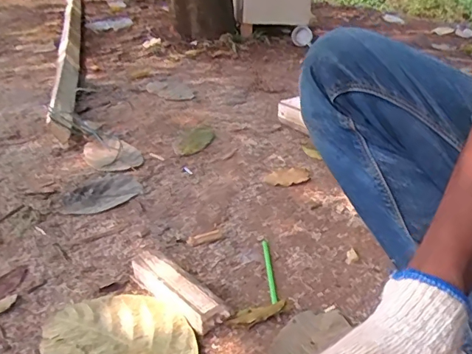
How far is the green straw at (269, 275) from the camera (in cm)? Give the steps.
Opposite edges: (265, 239), (275, 304)
Real span ≈ 10.3 cm
Span in pixels = √((275 - 265)² + (304 - 239)²) = 66 px
Focal length ≈ 470 px
Distance = focal length · real span / span in pixels = 470 · 10.3 / 66 = 73.3 cm
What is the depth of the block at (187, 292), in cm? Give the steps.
Opposite edges: (135, 256), (219, 324)
Real span ≈ 15.1 cm
Span in pixels = √((219 - 135)² + (324 - 256)²) = 108 px
Distance = focal length · real span / span in pixels = 470 · 15.1 / 108 = 65.7 cm
